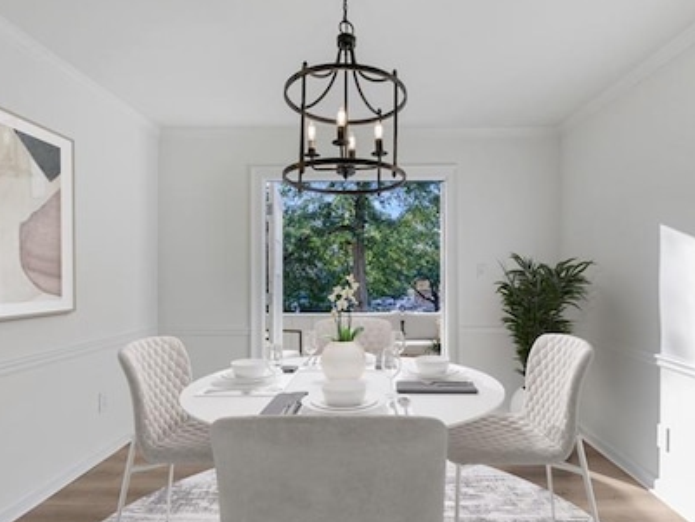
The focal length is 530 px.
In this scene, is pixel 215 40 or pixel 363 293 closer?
pixel 215 40

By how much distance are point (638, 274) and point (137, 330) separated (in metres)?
3.36

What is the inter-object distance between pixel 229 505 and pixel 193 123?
3517mm

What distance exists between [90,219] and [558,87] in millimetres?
3025

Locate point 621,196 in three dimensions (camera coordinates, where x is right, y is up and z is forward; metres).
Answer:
(1.67, 0.39, 3.15)

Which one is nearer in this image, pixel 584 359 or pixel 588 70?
pixel 584 359

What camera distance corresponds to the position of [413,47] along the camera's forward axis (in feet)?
8.83

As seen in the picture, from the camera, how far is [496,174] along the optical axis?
4181 millimetres

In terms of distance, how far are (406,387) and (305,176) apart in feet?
9.78

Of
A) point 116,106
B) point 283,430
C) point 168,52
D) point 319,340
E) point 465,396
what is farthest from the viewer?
point 116,106

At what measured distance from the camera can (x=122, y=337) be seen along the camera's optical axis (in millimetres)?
3651

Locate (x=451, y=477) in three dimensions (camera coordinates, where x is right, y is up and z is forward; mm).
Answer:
(595, -1237, 2940)

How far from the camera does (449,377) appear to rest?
83.5 inches

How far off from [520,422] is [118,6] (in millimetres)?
2496

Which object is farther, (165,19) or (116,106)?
(116,106)

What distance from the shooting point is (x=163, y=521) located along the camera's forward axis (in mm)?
2467

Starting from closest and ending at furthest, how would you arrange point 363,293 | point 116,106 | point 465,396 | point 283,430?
point 283,430 → point 465,396 → point 116,106 → point 363,293

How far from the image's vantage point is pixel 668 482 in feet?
8.52

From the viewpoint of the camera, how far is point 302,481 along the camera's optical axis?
3.69ft

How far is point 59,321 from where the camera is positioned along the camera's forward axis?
2.96m

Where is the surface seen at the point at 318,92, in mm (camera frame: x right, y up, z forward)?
(-173, 1009, 3207)

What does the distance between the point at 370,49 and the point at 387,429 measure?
213 centimetres

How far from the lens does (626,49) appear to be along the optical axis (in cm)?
271
